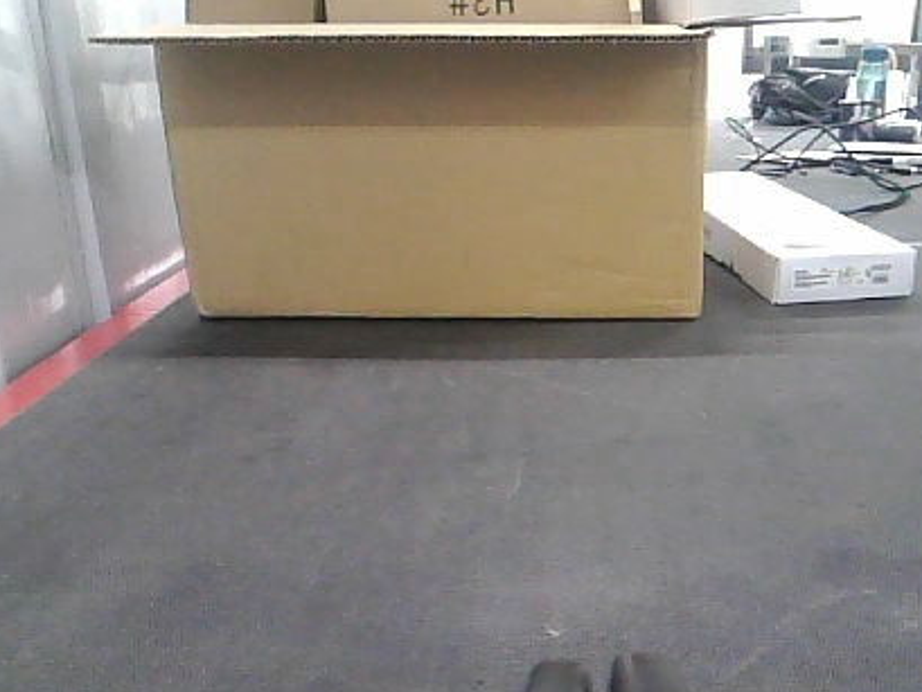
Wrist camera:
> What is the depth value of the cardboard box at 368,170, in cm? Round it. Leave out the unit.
94
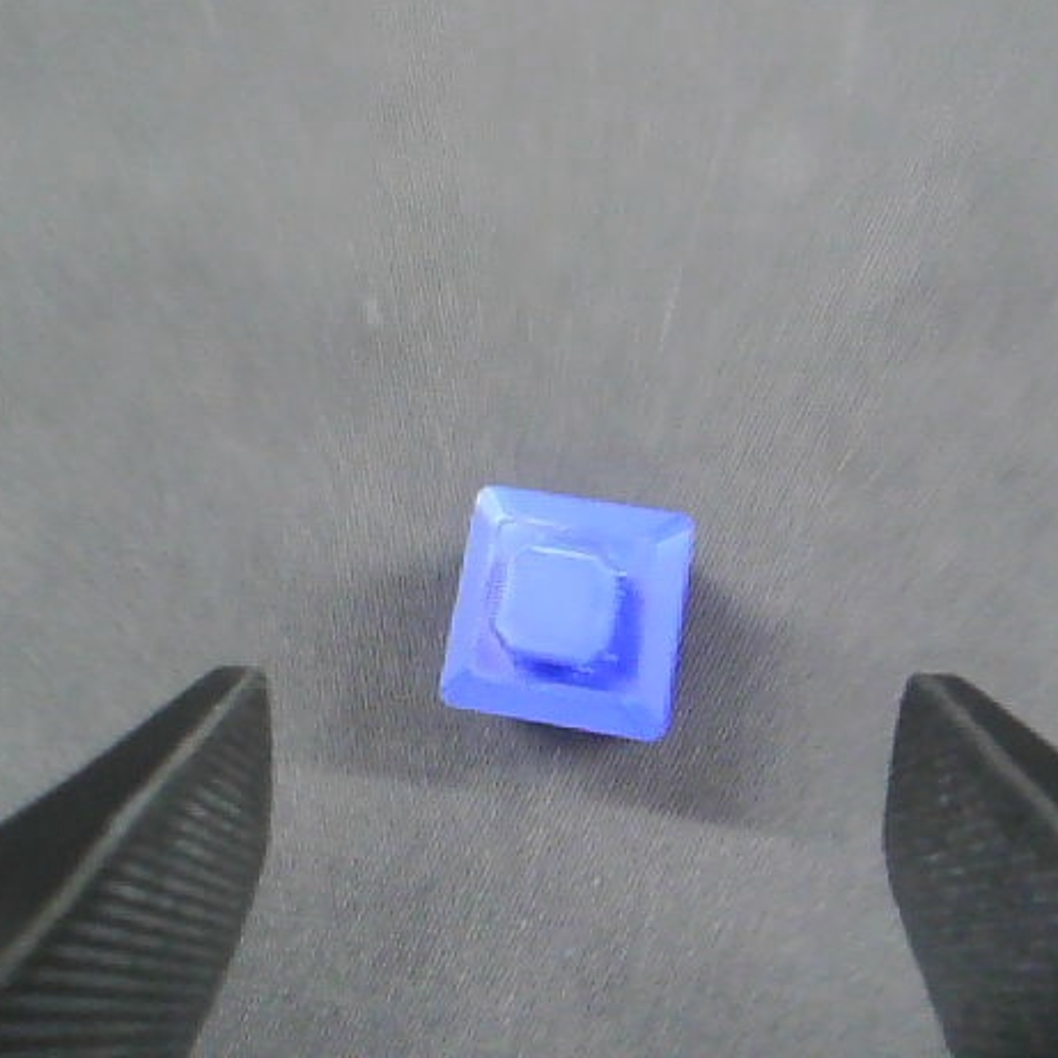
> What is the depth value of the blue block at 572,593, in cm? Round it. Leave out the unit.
21
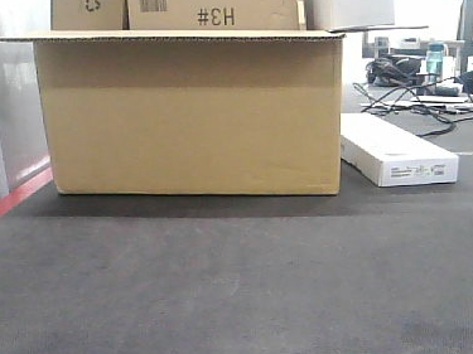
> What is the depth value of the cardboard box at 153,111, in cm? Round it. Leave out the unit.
94
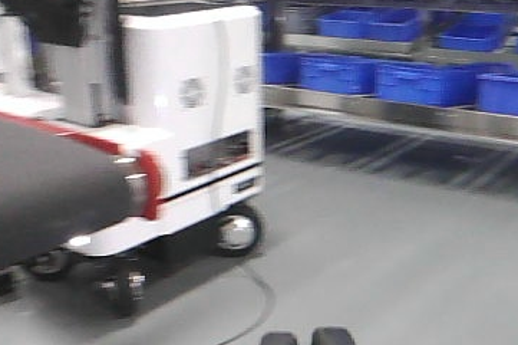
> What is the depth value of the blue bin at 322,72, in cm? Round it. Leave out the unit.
333
